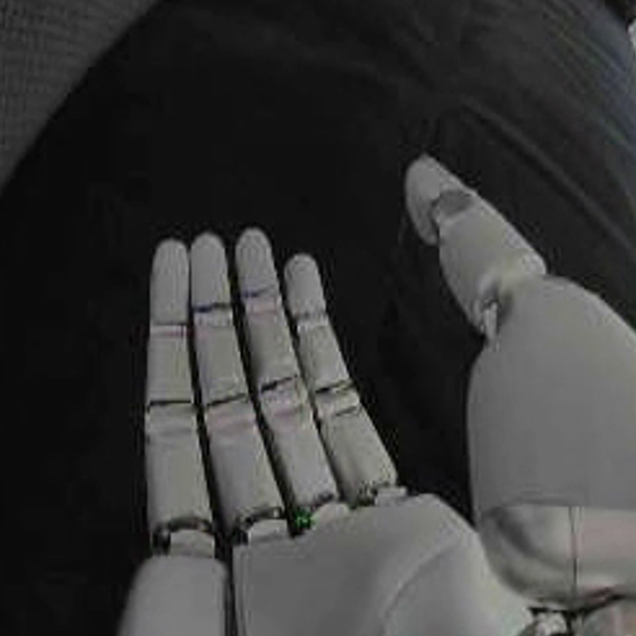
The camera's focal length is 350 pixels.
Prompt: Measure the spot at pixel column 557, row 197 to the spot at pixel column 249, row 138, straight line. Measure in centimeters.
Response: 86.2

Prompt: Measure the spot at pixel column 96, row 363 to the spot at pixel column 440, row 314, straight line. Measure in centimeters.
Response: 59.6

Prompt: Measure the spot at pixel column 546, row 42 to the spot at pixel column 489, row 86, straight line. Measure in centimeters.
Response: 54.8

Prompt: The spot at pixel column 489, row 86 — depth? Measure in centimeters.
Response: 86.6

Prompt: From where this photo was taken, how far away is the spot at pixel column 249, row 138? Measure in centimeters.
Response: 64.7

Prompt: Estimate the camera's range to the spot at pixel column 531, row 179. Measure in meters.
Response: 0.828

